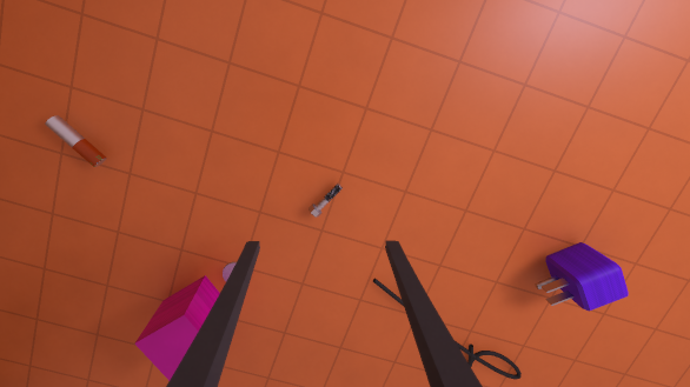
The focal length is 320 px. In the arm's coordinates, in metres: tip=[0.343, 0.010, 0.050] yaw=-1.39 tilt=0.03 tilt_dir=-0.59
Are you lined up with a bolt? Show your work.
Bolt: pixel (324, 201)
Where the gripper would land: (319, 191)
Error right in the picture ≈ 0.003 m
Error up in the picture ≈ -0.006 m
Picture right, in the arm's axes = (cos(yaw), sin(yaw)) = (cos(-1.39), sin(-1.39)) = (0.180, -0.984)
Picture up, in the arm's axes = (-sin(yaw), cos(yaw)) = (0.984, 0.180)
Move = error right × picture right + error up × picture up = 0.003 × (0.180, -0.984) + (-0.006) × (0.984, 0.180) = (-0.005, -0.004) m
Goal = tip + move = (0.343, 0.010) + (-0.005, -0.004) = (0.338, 0.006) m
Distance to move = √((-0.005)² + (-0.004)²) = 0.006 m
Lined up (within 0.02 m)? 0.006 < 0.02, so yes
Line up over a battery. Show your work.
Battery: pixel (75, 140)
Where the gripper would land: (319, 191)
Error right in the picture ≈ -0.176 m
Error up in the picture ≈ 0.044 m
Picture right, in the arm's axes = (cos(yaw), sin(yaw)) = (cos(-1.39), sin(-1.39)) = (0.180, -0.984)
Picture up, in the arm's axes = (-sin(yaw), cos(yaw)) = (0.984, 0.180)
Move = error right × picture right + error up × picture up = -0.176 × (0.180, -0.984) + 0.044 × (0.984, 0.180) = (0.012, 0.181) m
Goal = tip + move = (0.343, 0.010) + (0.012, 0.181) = (0.355, 0.191) m
Distance to move = √(0.012² + 0.181²) = 0.181 m
Lined up before moving (within 0.02 m)? 0.181 ≥ 0.02, so no
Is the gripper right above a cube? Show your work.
Cube: pixel (177, 325)
Where the gripper would land: (319, 191)
Error right in the picture ≈ -0.102 m
Error up in the picture ≈ -0.082 m
Picture right, in the arm's axes = (cos(yaw), sin(yaw)) = (cos(-1.39), sin(-1.39)) = (0.180, -0.984)
Picture up, in the arm's axes = (-sin(yaw), cos(yaw)) = (0.984, 0.180)
Move = error right × picture right + error up × picture up = -0.102 × (0.180, -0.984) + (-0.082) × (0.984, 0.180) = (-0.099, 0.086) m
Goal = tip + move = (0.343, 0.010) + (-0.099, 0.086) = (0.244, 0.096) m
Distance to move = √((-0.099)² + 0.086²) = 0.131 m
Lined up (within 0.02 m)? 0.131 ≥ 0.02, so no
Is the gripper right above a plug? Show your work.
Plug: pixel (583, 278)
Where the gripper would land: (319, 191)
Error right in the picture ≈ 0.189 m
Error up in the picture ≈ -0.056 m
Picture right, in the arm's axes = (cos(yaw), sin(yaw)) = (cos(-1.39), sin(-1.39)) = (0.180, -0.984)
Picture up, in the arm's axes = (-sin(yaw), cos(yaw)) = (0.984, 0.180)
Move = error right × picture right + error up × picture up = 0.189 × (0.180, -0.984) + (-0.056) × (0.984, 0.180) = (-0.021, -0.196) m
Goal = tip + move = (0.343, 0.010) + (-0.021, -0.196) = (0.322, -0.186) m
Distance to move = √((-0.021)² + (-0.196)²) = 0.197 m
Lined up (within 0.02 m)? 0.197 ≥ 0.02, so no
